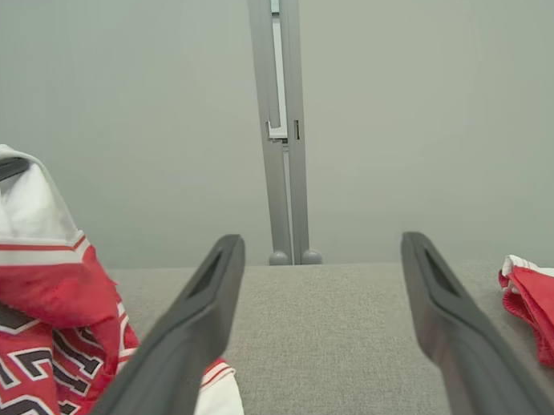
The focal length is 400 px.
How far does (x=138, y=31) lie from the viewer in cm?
69.4

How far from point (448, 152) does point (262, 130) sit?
0.342 metres

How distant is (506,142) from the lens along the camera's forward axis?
678mm

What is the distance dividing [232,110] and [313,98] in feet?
0.488

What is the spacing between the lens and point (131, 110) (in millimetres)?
745

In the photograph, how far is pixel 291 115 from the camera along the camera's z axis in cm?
71.8

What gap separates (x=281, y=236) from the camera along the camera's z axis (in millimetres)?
801

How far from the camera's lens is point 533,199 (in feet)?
2.312

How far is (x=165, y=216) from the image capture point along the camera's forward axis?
812 mm

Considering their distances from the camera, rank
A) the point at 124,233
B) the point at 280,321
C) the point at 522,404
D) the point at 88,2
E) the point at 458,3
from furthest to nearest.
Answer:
the point at 124,233
the point at 88,2
the point at 458,3
the point at 280,321
the point at 522,404

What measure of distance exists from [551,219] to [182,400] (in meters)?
0.839

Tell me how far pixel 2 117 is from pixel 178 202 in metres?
0.362

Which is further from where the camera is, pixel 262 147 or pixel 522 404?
pixel 262 147

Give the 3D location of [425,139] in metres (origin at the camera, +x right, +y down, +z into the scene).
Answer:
(0.268, -0.122, 0.698)

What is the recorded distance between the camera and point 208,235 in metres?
0.812

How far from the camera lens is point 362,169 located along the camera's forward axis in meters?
0.733

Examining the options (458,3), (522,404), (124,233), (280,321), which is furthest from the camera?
(124,233)

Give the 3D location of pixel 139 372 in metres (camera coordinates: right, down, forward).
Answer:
(-0.023, 0.028, 0.068)

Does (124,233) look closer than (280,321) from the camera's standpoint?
No

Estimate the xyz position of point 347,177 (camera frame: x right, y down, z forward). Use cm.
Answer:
(13.4, -5.6, 74.3)

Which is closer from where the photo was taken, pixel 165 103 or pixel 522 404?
pixel 522 404

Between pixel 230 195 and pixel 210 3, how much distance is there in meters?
0.337

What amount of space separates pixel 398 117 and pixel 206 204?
1.309ft
